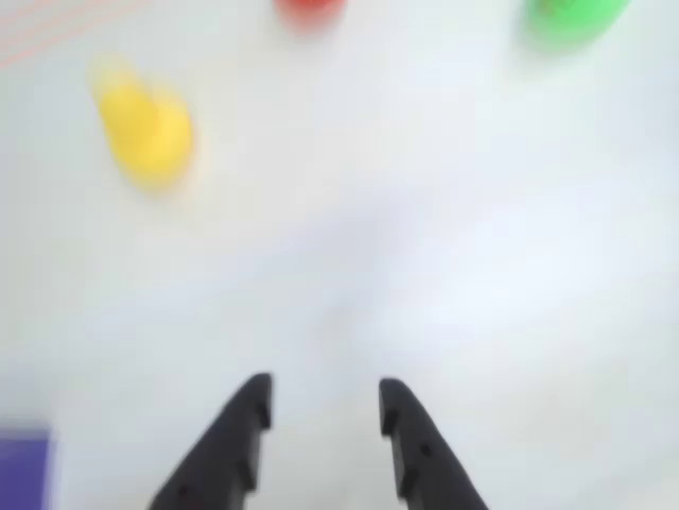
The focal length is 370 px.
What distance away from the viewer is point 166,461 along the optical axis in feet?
0.689

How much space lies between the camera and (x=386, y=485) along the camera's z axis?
0.616ft

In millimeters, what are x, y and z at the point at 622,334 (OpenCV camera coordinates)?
(166, 29, 195)

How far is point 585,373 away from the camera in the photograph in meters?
0.191

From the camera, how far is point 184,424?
0.214 meters

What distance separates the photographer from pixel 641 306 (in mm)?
198

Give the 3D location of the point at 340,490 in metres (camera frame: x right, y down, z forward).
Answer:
(0.016, 0.109, 0.190)

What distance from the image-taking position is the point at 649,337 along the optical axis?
193 millimetres

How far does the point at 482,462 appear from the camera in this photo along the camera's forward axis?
185mm

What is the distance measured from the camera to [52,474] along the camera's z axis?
212mm

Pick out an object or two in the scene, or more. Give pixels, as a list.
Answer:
- red duck (309, 10)
- green duck (569, 20)
- yellow duck (145, 126)
